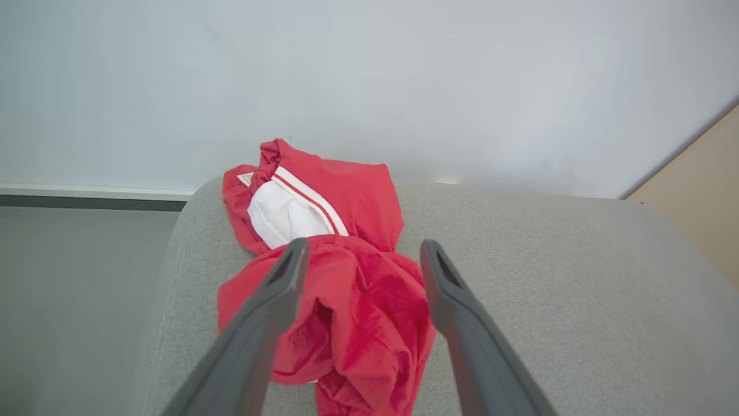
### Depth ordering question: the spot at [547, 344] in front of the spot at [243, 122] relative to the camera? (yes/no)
yes

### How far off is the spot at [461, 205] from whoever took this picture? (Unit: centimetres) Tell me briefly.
Close to 43.5 cm.

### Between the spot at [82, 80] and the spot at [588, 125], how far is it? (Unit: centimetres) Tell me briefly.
That's roughly 104.9 cm.

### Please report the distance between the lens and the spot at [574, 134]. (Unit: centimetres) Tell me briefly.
It's roughly 69.4 cm from the lens.

